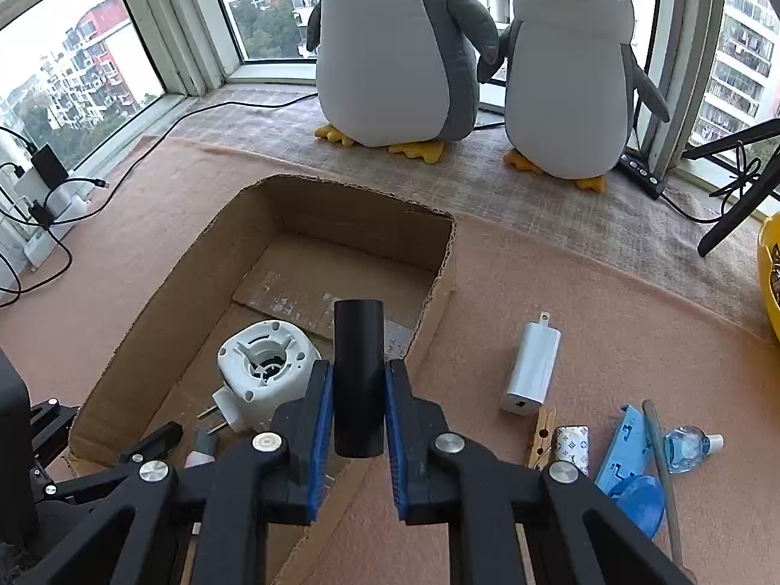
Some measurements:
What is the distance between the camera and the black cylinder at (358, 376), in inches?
4.4 in
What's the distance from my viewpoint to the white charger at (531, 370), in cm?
18.7 cm
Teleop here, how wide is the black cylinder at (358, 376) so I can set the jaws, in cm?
1.6 cm
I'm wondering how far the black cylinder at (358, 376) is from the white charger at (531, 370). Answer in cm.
12.5 cm
